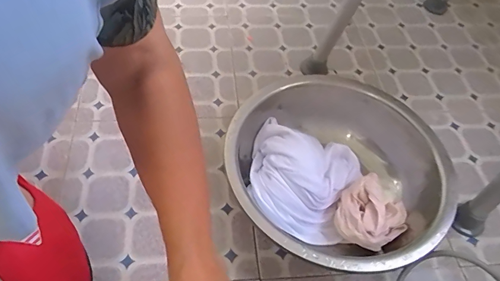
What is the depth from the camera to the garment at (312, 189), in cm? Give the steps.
Edges: (255, 137), (360, 177)
Real size across the view ≈ 17.4 cm
Size in the image = sqrt((360 - 255)^2 + (177 - 137)^2) = 112 px
Focal length ≈ 380 px
Depth = focal length * real size / size in the image = 380 * 17.4 / 112 = 59.0 cm
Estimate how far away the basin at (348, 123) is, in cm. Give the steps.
Edges: (224, 170), (455, 170)
Real size across the view ≈ 35.6 cm
Size in the image = 455 - 224 = 231 px
Depth = focal length * real size / size in the image = 380 * 35.6 / 231 = 58.6 cm
